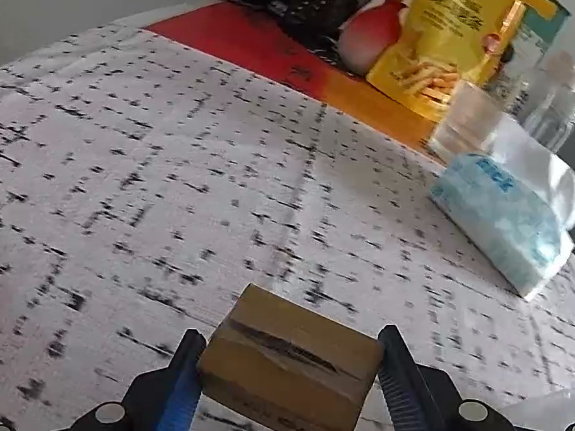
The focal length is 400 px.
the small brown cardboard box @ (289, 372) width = 2 inches
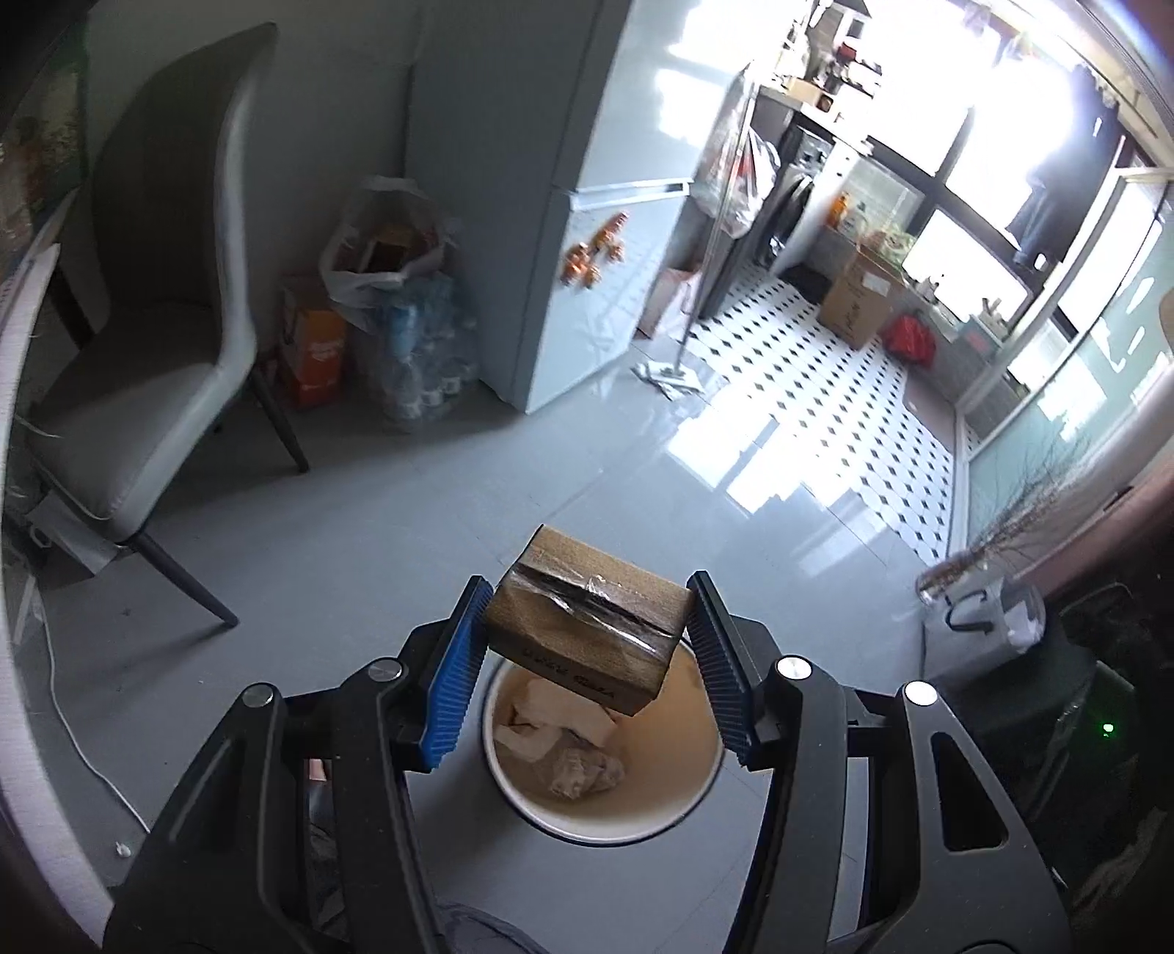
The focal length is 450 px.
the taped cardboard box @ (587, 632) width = 2 inches
